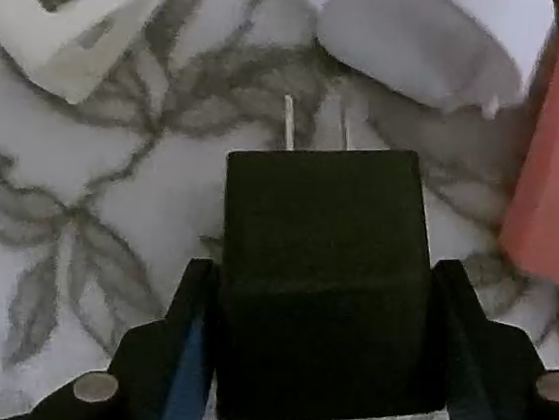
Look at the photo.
Edge to edge, the black plug adapter spans 3.7 cm.
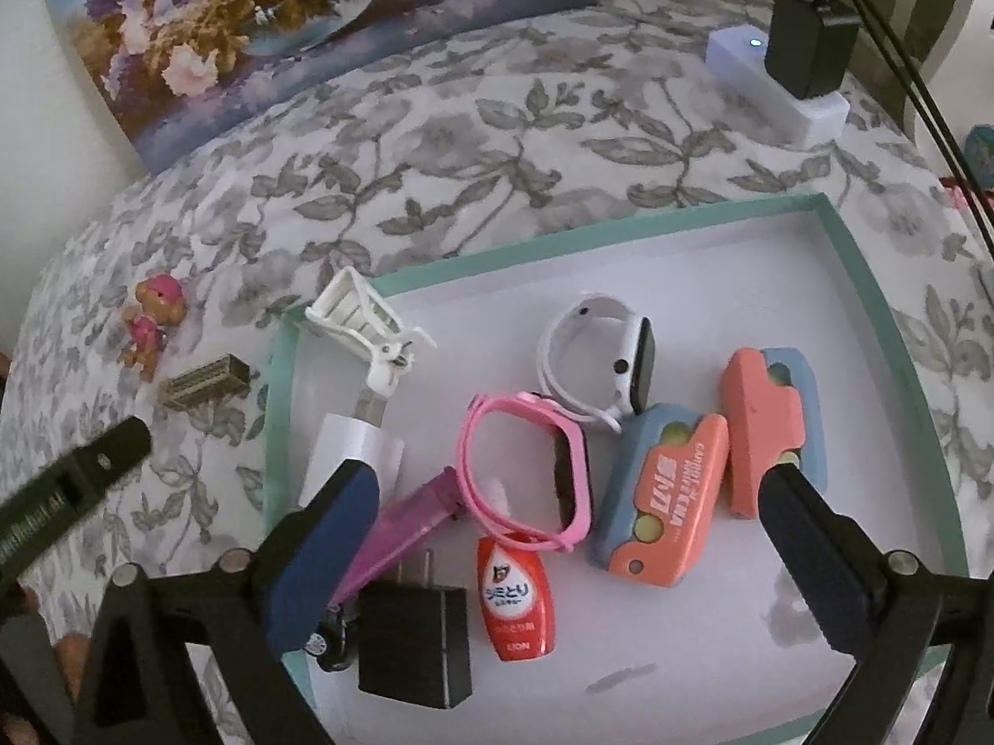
Edge to edge, the pink watch spans 4.9 cm.
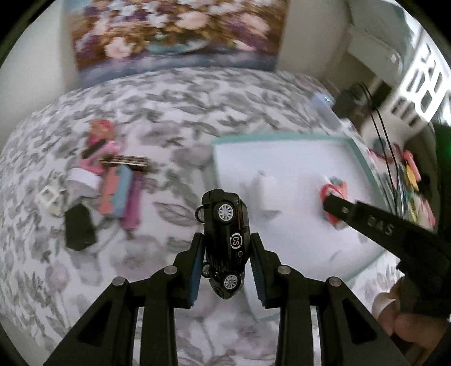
Edge to edge, the black toy car spans 2.9 cm.
